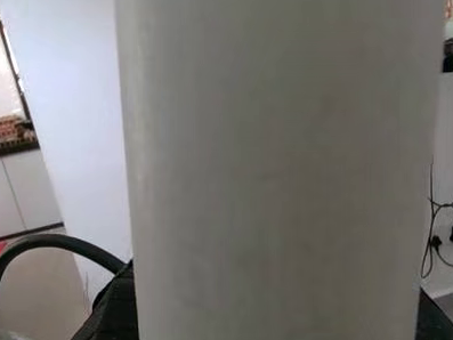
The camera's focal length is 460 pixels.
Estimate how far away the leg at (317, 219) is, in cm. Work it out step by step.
Physical span ≈ 3.7 cm
Endpoints: (131, 219), (426, 219)
Span in the image = 426 - 131 = 295 px
Distance = focal length × physical span / span in the image = 460 × 3.7 / 295 = 5.8 cm
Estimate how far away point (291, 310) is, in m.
0.05
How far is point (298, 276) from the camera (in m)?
0.05
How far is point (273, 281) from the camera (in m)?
0.05
